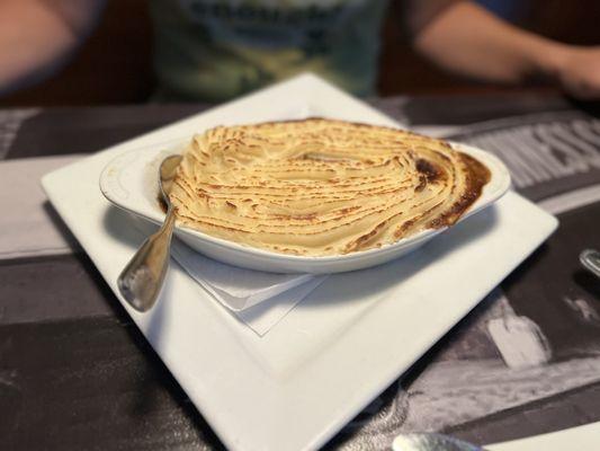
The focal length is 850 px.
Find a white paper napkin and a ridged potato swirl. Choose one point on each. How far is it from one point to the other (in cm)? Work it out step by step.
White paper napkin: pixel (243, 285), depth ≈ 48.6 cm
Ridged potato swirl: pixel (321, 186), depth ≈ 51.7 cm
Difference in the image plane ≈ 7.3 cm
Depth difference = 51.7 − 48.6 = 3.1 cm
Straight-line distance = √(difference in the image plane² + depth difference²) = √(7.3² + 3.1²) = 7.9 cm
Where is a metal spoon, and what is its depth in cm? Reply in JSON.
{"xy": [151, 251], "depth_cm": 44.5}
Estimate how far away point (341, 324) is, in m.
0.485
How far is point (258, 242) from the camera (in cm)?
48.2
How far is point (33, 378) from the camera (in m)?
0.464
